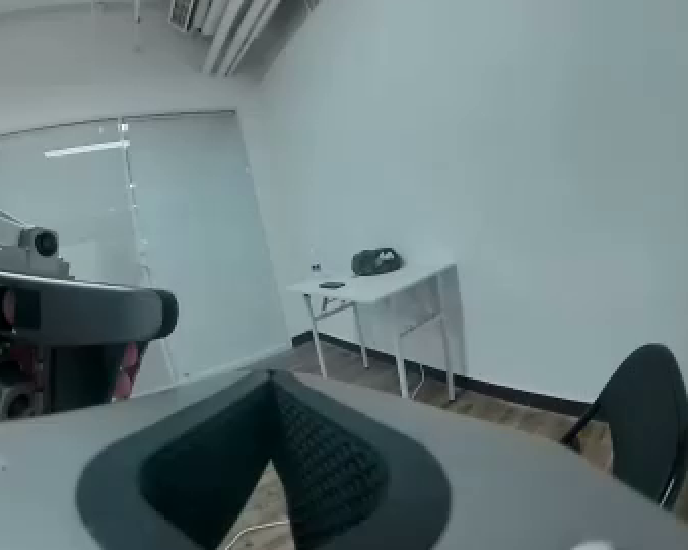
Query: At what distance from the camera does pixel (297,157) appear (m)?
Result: That's 2.483 m.
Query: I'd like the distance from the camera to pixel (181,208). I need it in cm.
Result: It's roughly 235.8 cm from the lens.
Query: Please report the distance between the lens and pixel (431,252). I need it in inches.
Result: Depth: 68.5 in.
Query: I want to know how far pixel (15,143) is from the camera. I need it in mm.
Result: It's about 1447 mm away.
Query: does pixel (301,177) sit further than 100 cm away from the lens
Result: yes
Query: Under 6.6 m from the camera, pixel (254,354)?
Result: yes
